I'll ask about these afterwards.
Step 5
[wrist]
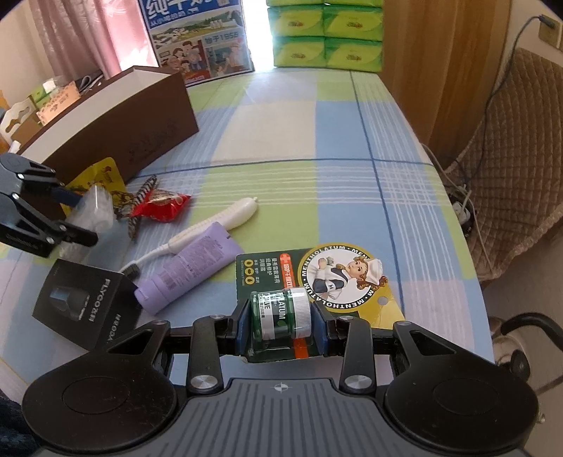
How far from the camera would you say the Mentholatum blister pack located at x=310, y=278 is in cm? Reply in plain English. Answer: The depth is 14.5 centimeters.
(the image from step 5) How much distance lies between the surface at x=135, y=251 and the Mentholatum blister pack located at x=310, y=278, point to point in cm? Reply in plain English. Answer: Estimated: 22.7 centimeters.
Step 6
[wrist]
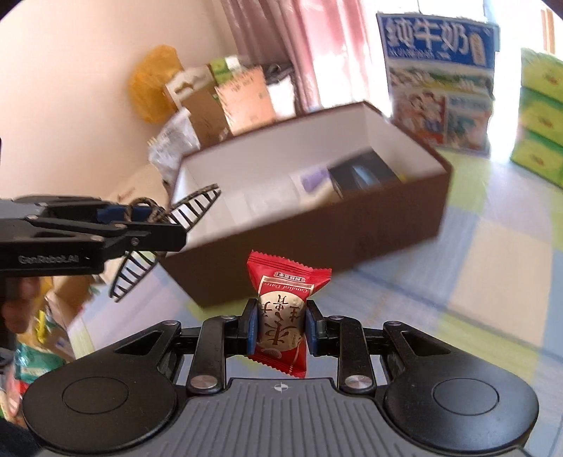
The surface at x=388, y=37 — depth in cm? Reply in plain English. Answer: About 30.9 centimeters.
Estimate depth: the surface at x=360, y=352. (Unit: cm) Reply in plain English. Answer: Looks like 7.0 centimeters.
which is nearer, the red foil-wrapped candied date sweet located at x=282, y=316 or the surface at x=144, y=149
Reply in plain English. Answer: The red foil-wrapped candied date sweet located at x=282, y=316 is in front.
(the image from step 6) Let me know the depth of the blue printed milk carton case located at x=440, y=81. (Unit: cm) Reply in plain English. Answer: I'd say 32.4 centimeters.
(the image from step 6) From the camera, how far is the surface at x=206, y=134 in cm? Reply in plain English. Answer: About 119.0 centimeters from the camera.
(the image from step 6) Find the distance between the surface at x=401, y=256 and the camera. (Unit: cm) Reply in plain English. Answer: 30.6 centimeters or so.
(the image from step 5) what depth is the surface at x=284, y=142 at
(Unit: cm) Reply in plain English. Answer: It's roughly 35.4 centimeters from the lens.
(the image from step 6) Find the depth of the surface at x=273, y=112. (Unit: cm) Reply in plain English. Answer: Approximately 134.5 centimeters.
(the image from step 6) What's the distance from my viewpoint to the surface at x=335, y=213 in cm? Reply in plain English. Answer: I'd estimate 24.7 centimeters.
